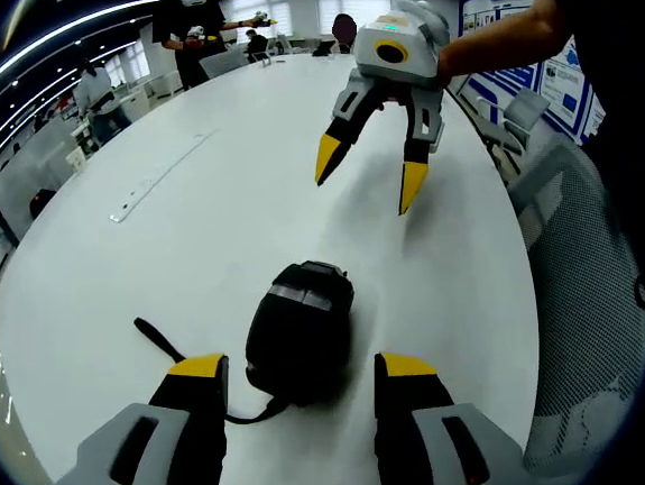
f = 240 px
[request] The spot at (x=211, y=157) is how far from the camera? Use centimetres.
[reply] Estimated at 38.4 centimetres.
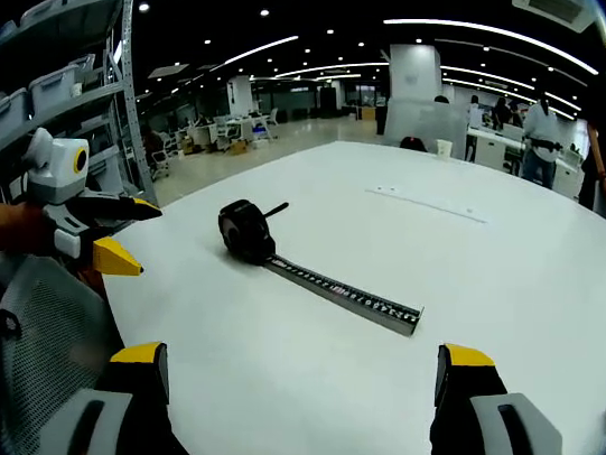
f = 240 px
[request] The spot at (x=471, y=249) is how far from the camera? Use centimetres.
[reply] Estimated at 32.8 centimetres.
